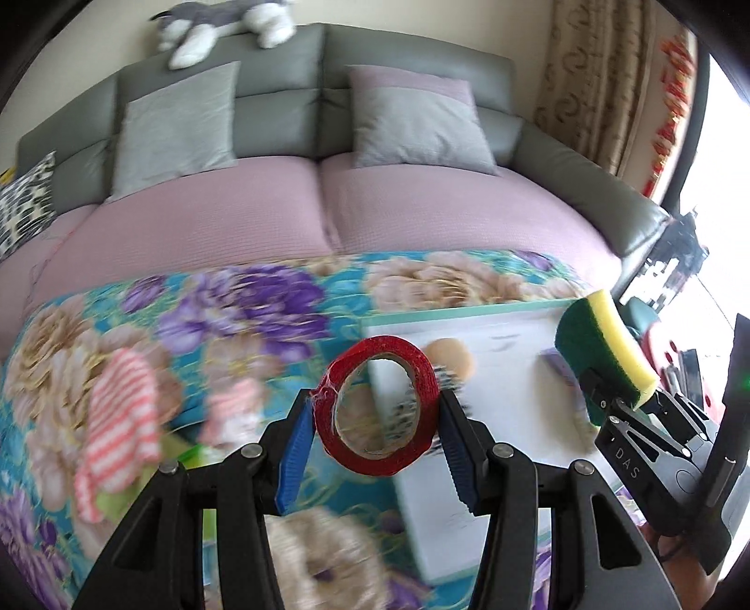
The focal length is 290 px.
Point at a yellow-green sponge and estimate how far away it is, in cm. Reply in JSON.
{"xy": [592, 337], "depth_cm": 15.8}
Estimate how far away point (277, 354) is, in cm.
26.4
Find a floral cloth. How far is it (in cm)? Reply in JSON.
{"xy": [272, 324], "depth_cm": 28.6}
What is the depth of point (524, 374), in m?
0.269
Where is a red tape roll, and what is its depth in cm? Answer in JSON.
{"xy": [373, 348], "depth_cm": 11.6}
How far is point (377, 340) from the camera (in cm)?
11.7
